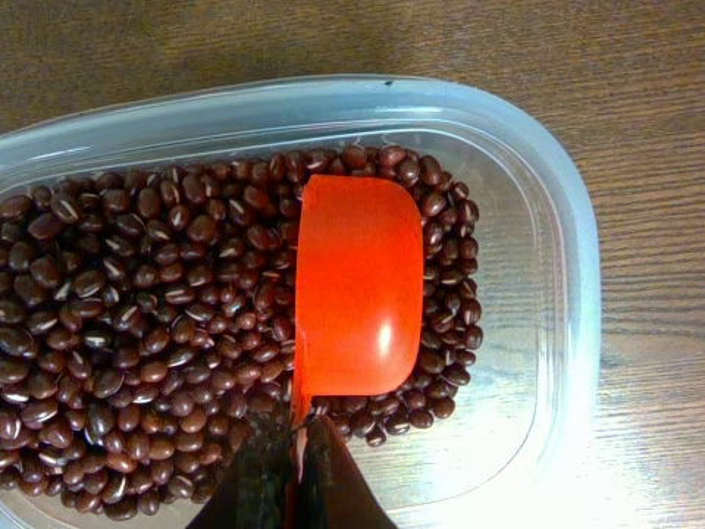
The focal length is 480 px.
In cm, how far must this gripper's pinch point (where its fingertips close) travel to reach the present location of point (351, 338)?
2.7

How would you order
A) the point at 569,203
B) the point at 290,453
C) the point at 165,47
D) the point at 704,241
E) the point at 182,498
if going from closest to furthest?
1. the point at 290,453
2. the point at 569,203
3. the point at 182,498
4. the point at 165,47
5. the point at 704,241

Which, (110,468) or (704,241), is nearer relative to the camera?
(110,468)

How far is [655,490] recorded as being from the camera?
214mm

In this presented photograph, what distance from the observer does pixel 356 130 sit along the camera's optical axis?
0.107m

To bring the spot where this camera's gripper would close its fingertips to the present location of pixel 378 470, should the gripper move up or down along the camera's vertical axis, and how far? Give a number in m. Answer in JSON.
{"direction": "down", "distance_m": 0.052}

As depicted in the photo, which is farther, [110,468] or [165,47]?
[165,47]

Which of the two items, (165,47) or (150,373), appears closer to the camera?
(150,373)

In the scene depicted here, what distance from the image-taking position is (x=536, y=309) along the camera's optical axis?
7.48 inches

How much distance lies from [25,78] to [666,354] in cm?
26.0

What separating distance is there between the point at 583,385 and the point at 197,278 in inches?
3.81

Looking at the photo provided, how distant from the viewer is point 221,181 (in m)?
0.123

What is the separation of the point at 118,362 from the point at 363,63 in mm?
123

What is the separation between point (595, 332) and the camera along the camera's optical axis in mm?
111

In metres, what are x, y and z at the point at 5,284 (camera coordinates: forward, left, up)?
(0.104, 0.082, -0.005)

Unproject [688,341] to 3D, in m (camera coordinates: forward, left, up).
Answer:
(0.198, -0.129, -0.030)

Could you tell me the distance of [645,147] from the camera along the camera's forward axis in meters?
0.179

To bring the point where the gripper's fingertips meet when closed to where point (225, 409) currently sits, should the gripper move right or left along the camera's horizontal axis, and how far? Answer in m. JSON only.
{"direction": "left", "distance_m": 0.025}

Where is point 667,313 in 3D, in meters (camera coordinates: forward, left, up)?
(0.195, -0.120, -0.019)

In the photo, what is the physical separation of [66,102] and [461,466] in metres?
0.208

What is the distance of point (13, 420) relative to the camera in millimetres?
108

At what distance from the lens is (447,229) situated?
138 millimetres

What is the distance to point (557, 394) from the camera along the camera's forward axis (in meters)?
0.122

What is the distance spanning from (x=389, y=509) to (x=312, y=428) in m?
0.145

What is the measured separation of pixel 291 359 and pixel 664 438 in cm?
17.0

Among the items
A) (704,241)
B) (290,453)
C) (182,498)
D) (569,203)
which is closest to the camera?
(290,453)

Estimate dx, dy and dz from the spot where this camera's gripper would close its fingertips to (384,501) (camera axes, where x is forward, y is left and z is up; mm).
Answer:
(111, -24, -66)
